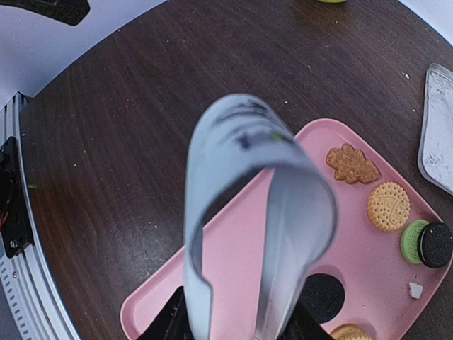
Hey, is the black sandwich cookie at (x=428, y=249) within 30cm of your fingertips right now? yes
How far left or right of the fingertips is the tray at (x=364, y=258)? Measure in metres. right by 0.124
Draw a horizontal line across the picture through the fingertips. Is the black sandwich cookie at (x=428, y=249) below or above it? above
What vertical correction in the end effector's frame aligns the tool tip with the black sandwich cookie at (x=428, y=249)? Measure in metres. down by 0.050
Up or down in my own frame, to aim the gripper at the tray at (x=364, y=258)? down
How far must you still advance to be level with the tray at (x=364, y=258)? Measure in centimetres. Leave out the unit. 7.9
